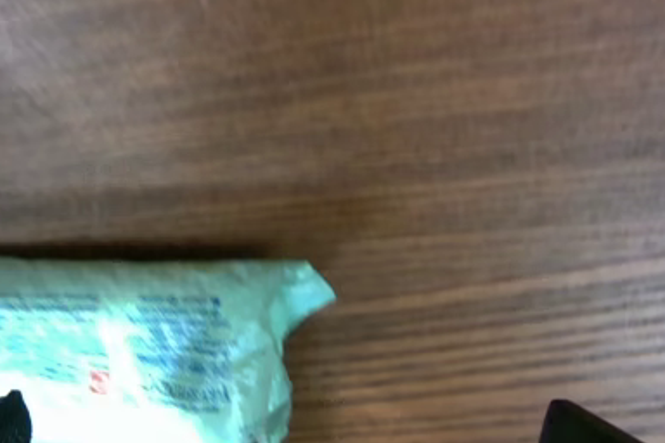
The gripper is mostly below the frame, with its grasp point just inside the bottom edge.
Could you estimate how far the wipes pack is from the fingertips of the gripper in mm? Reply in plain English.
The fingertips are 38 millimetres from the wipes pack.
